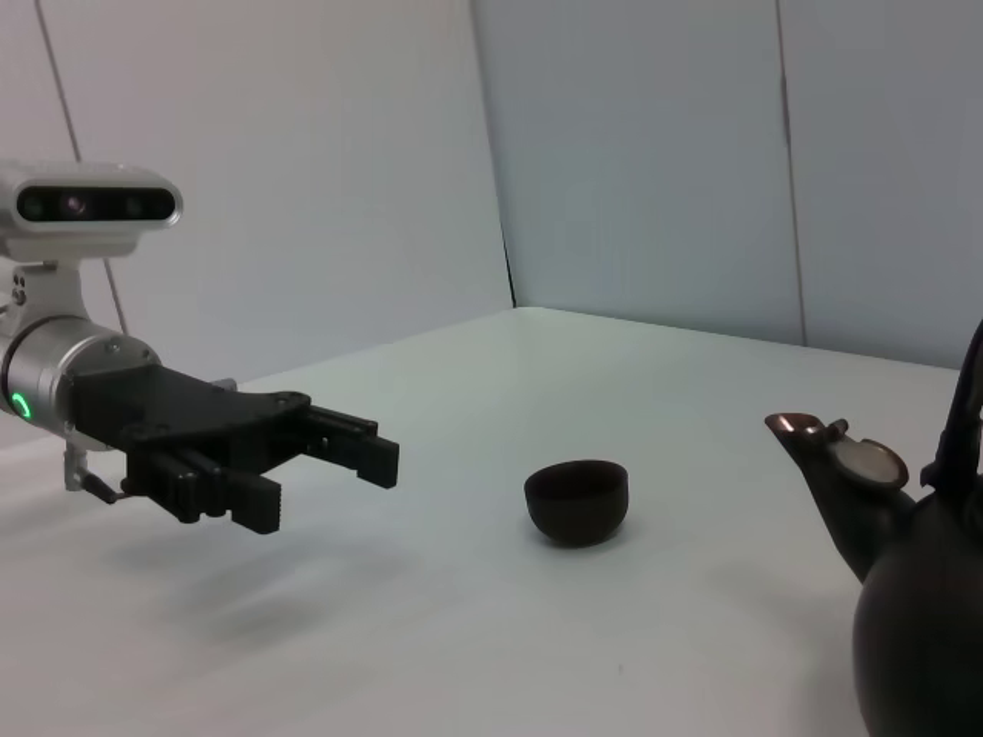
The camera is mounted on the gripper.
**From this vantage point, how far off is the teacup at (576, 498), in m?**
The teacup at (576, 498) sits about 0.471 m away.

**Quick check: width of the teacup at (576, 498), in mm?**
The teacup at (576, 498): about 48 mm.

